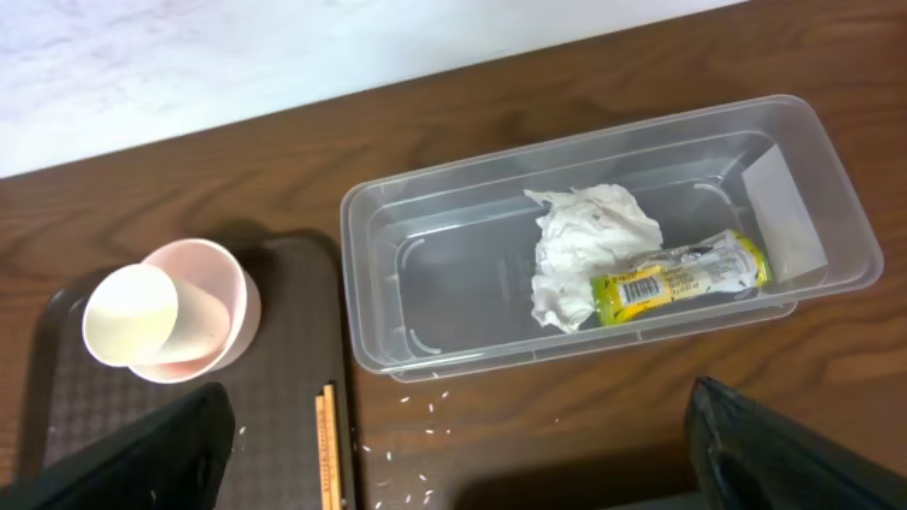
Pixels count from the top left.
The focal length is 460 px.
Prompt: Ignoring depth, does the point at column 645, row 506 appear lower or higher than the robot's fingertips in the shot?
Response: lower

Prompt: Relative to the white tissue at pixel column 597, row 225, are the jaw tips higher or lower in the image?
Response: lower

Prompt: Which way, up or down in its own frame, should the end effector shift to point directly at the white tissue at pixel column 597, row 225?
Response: down

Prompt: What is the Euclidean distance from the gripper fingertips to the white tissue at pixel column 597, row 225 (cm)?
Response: 29.6

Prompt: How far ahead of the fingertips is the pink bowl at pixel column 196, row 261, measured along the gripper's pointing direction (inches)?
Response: 11.3

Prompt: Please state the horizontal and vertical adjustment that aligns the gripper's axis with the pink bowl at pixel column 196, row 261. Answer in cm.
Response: 22.4 to the left and 10.2 down

